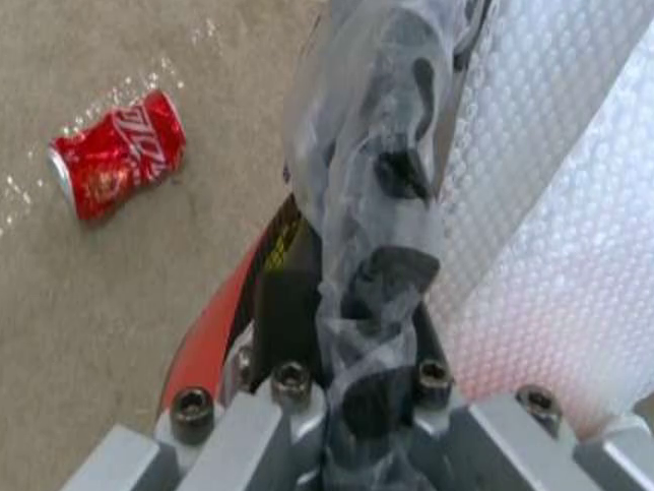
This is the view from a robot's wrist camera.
<question>Okay, and how long is the red can, in centimeters?</question>
<answer>It's about 11.9 centimetres long.</answer>
